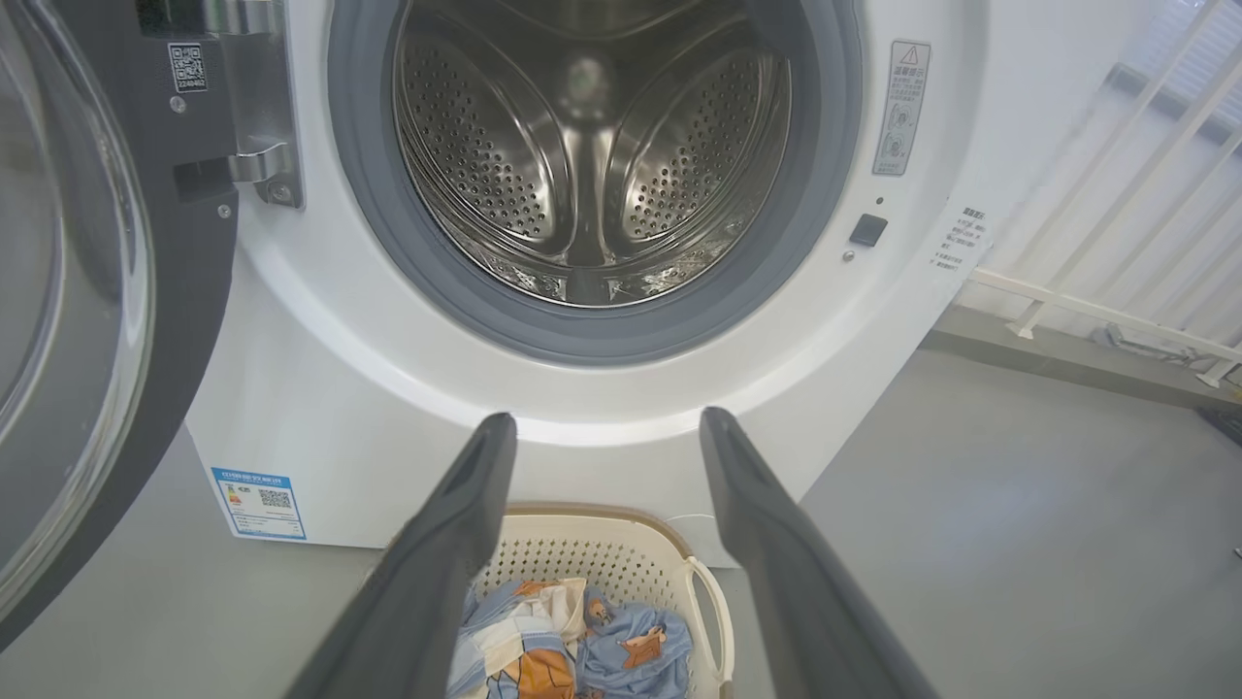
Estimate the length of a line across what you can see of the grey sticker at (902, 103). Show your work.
Real size ≈ 7.8 cm
Edges: (891, 176), (912, 42)
Size in pixels = √((912 - 891)² + (176 - 42)²) = 136 px
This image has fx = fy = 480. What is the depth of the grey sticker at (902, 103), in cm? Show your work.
Depth = focal length × real size / size in pixels = 480 × 7.8 / 136 = 27.5 cm
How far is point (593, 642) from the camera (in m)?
0.409
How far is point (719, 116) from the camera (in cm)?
55.1
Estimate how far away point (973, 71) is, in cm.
27.0
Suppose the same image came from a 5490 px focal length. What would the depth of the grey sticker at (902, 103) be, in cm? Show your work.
Depth = focal length × real size / size in pixels = 5490 × 7.8 / 136 = 314.9 cm
